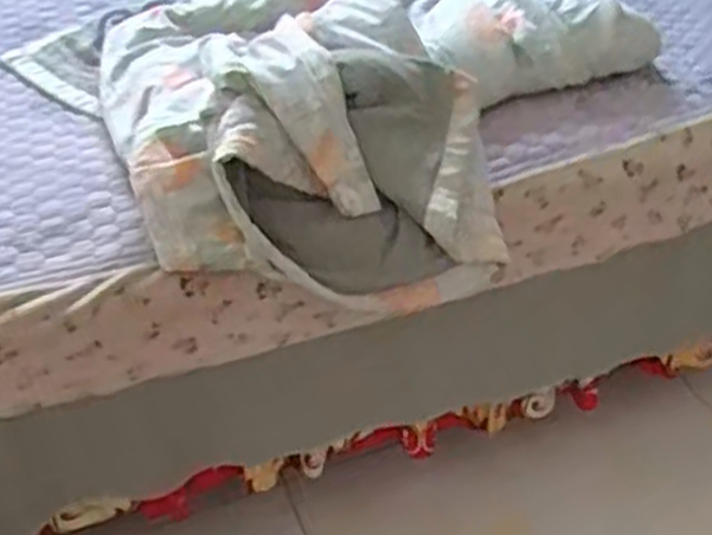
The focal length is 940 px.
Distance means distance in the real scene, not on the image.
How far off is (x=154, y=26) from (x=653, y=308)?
92.7 cm

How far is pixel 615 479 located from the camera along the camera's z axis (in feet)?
5.125

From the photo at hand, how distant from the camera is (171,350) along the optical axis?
121.5cm

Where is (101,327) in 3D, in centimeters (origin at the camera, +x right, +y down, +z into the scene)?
(-30.8, 7.2, 115.3)

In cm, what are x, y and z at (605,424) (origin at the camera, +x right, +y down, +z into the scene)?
(43.2, 27.1, 160.8)

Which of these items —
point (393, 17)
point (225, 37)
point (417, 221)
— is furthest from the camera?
point (225, 37)

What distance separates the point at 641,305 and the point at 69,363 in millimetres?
917

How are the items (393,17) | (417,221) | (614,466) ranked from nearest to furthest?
(417,221)
(393,17)
(614,466)

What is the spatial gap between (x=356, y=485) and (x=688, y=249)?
0.650 m

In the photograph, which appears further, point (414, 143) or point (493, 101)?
point (493, 101)

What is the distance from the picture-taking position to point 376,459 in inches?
59.58

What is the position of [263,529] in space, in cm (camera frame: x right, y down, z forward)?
(-14.7, 41.8, 151.7)

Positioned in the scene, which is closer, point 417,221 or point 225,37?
point 417,221

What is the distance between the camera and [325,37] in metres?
1.185

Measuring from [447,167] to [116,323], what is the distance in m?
0.450

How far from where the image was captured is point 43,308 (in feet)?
3.696

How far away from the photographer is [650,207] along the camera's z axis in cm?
133.8

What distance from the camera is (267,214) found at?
1.143m

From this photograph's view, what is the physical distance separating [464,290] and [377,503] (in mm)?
457

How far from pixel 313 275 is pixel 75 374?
31.9 cm

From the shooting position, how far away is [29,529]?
1.379 m

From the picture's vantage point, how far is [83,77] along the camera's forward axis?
151.9 centimetres
